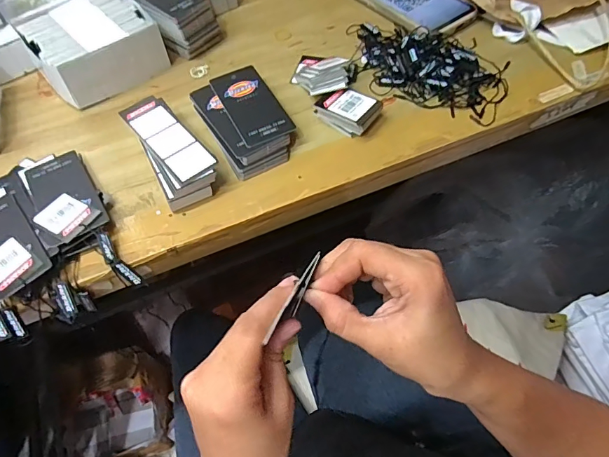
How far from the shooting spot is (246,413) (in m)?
0.191

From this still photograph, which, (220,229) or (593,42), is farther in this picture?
(593,42)

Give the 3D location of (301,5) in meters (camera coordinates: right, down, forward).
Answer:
(-0.004, -0.279, 0.552)

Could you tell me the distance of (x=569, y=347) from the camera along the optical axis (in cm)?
63.8

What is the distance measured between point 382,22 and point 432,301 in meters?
0.406

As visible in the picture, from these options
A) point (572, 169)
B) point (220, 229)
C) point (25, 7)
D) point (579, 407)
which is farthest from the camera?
point (572, 169)

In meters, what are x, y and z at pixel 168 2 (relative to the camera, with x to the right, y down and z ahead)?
(-0.150, -0.247, 0.479)

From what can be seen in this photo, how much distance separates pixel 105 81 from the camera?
45.2 cm

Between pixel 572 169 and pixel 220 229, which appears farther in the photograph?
pixel 572 169

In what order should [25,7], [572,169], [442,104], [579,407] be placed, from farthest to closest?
1. [572,169]
2. [25,7]
3. [442,104]
4. [579,407]

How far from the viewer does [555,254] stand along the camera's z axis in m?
0.870

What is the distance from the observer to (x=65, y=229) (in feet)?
1.122

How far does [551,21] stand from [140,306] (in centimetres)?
105.6

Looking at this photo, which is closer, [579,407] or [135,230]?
[579,407]

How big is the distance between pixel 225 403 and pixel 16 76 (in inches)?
19.35

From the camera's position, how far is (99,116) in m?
0.452

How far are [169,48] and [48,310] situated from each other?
12.55 inches

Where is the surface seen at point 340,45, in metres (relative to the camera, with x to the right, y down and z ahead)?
(0.041, -0.206, 0.492)

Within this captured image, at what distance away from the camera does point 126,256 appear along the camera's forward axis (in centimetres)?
34.3

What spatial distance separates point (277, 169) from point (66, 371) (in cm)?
91.7

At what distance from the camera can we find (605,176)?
2.887 feet

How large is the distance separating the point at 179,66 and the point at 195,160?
0.182 metres

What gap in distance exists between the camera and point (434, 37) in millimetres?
463
